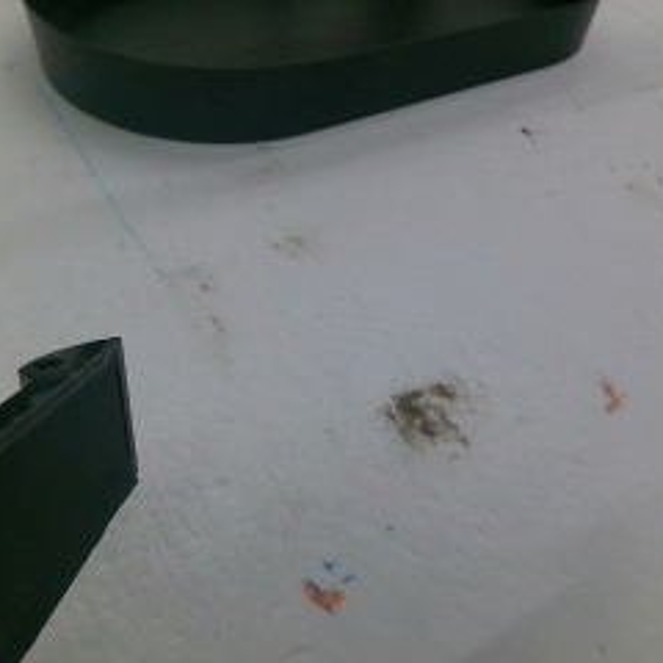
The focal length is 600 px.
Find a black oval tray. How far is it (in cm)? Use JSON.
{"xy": [186, 70], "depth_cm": 20.2}
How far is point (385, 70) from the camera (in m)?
0.238
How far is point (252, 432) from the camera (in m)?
0.148
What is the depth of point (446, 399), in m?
0.162
